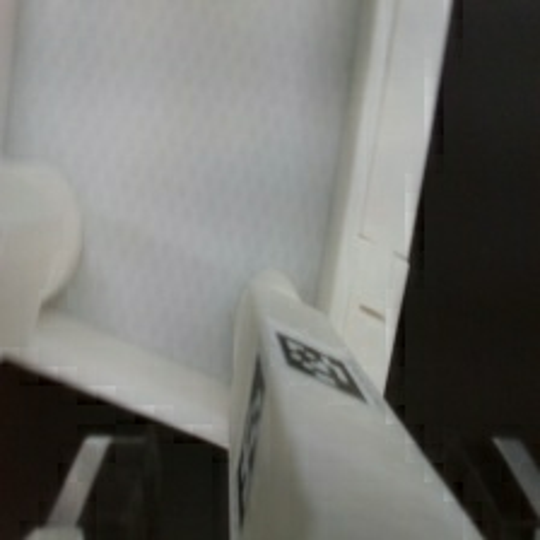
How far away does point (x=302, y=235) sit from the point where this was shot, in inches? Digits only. 7.0
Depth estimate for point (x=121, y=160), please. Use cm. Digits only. 16.8
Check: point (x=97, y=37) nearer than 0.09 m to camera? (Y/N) N
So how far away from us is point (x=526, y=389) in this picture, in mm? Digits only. 198
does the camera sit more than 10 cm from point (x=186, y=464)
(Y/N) Y
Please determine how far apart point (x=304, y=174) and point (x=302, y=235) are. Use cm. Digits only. 1.6
